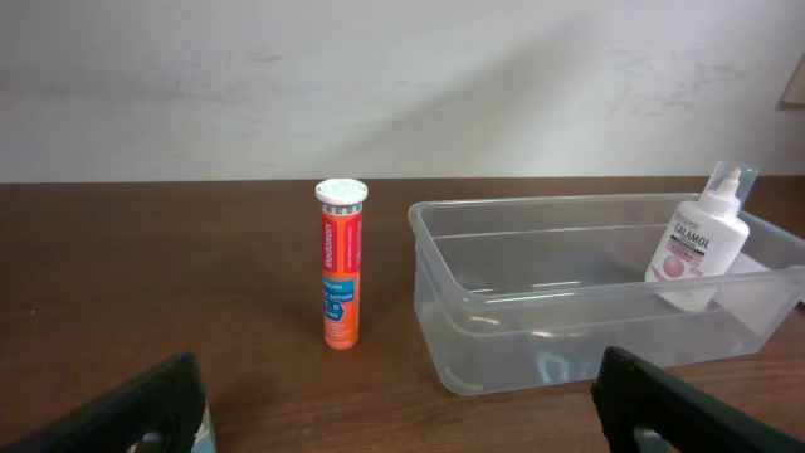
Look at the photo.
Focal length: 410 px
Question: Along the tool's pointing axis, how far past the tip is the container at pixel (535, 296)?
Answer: 138 millimeters

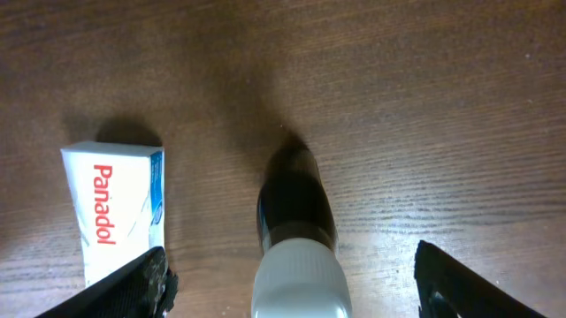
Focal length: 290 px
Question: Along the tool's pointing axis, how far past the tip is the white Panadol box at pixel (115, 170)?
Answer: 68 millimeters

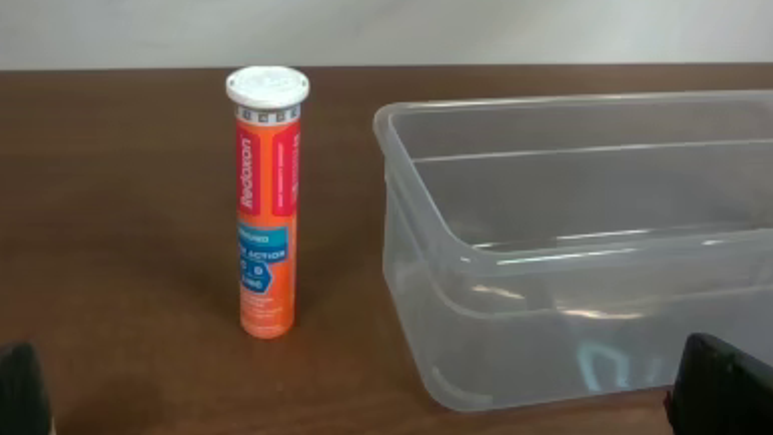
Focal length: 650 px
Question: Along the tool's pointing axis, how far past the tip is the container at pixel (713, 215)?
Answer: 296 millimeters

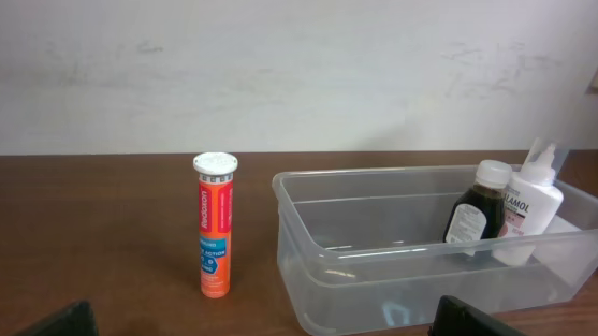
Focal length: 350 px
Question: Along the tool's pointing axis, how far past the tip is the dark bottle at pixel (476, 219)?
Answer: 249 millimeters

